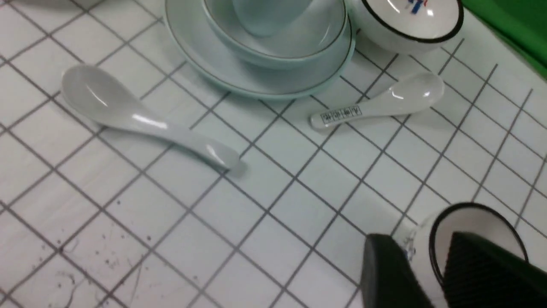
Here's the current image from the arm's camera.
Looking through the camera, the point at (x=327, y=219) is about 0.324 m away.
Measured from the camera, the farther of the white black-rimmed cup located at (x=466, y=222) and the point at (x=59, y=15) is the point at (x=59, y=15).
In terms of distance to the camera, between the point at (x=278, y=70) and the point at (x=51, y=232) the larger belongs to the point at (x=278, y=70).
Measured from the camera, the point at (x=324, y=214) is 0.325 m away.
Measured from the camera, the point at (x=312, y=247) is 0.313 m away.
